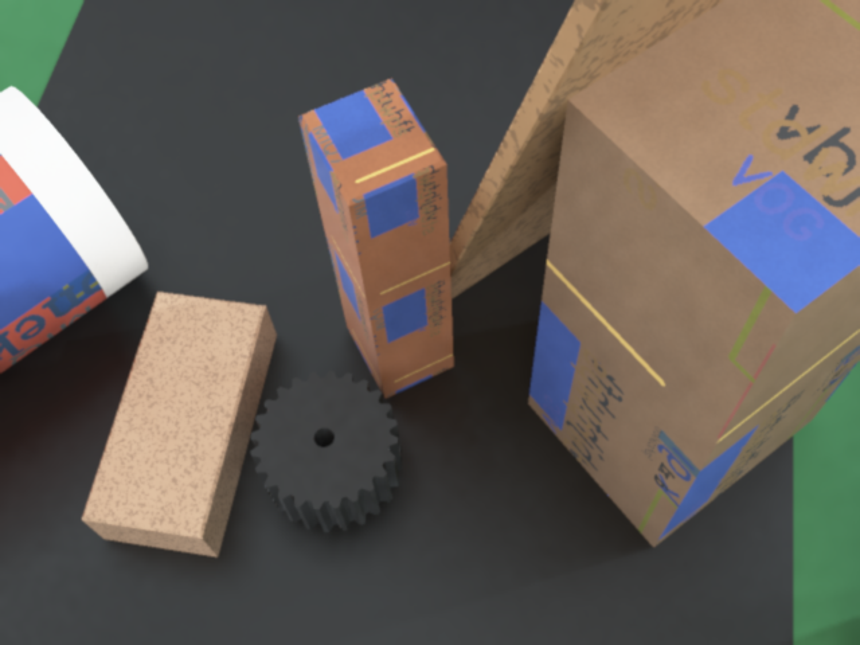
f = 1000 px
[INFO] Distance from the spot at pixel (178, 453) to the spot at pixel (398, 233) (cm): 9.4
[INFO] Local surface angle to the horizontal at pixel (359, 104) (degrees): 0
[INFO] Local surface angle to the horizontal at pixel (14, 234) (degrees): 45
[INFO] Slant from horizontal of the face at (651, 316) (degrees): 90
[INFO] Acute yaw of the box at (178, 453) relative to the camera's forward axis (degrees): 13
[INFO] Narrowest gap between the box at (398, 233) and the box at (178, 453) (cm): 2.2
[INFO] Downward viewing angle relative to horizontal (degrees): 62
